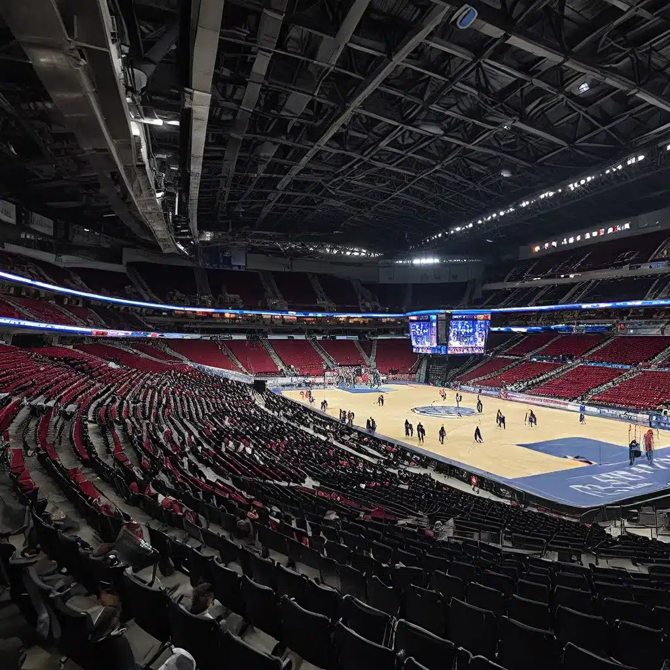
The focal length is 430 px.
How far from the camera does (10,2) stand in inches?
263

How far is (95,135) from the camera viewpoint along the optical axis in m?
12.0

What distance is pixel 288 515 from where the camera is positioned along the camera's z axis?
9273 mm

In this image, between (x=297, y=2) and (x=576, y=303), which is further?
(x=576, y=303)

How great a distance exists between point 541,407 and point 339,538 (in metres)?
35.8

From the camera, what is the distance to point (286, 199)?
36.6m

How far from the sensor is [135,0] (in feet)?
41.0

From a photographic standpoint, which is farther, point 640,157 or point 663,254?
point 663,254

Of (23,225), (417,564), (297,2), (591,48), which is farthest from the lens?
(23,225)

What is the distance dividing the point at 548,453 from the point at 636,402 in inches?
608

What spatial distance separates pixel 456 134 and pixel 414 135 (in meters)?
2.42

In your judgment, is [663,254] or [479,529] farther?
[663,254]

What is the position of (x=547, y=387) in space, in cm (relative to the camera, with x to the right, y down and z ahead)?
(2069, 512, 4141)

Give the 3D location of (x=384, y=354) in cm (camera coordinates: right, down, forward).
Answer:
(779, 305, 6725)

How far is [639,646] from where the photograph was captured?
14.0 feet

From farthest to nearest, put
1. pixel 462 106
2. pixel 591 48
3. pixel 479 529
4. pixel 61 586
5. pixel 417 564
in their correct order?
1. pixel 462 106
2. pixel 591 48
3. pixel 479 529
4. pixel 417 564
5. pixel 61 586

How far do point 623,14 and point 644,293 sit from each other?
34012 millimetres

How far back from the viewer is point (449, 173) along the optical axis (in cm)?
3030

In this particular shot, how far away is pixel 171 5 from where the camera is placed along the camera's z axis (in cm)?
1296

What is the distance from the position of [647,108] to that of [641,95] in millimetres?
5358

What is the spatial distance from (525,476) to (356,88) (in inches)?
701

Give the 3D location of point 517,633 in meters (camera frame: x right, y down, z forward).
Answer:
(1.70, 2.77, 3.95)

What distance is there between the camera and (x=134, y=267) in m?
58.2
